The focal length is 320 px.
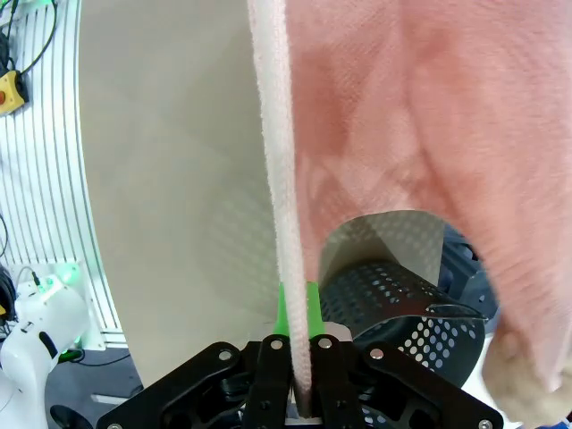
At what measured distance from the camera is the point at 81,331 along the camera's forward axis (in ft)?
2.07

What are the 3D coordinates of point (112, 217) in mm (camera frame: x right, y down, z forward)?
(-281, -5, 466)

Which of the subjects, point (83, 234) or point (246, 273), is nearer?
point (246, 273)

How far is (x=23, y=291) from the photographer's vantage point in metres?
0.58

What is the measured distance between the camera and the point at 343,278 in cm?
50.6

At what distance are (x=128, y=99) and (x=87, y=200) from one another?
0.921 feet

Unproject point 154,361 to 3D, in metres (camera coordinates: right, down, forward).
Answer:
(-0.259, 0.273, 0.549)

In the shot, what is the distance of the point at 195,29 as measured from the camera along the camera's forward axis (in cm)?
40.2

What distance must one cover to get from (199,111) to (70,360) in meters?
0.69

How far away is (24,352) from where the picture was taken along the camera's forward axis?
0.41 m

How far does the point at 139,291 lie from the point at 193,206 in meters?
0.18

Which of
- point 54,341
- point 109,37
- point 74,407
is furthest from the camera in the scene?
point 74,407

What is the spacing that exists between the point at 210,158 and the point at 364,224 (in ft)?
0.86

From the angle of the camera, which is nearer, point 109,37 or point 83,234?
point 109,37

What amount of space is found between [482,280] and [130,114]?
134.5cm

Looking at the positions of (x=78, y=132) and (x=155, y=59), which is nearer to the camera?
(x=155, y=59)

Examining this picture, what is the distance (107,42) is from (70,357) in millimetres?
706

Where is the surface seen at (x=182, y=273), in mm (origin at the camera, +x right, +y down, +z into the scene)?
(-171, 86, 505)

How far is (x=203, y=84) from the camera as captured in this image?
0.43m

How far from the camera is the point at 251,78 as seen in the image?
43.2cm

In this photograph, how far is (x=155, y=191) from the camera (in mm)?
464

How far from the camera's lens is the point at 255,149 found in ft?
1.52

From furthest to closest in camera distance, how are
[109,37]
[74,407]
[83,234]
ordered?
[74,407]
[83,234]
[109,37]
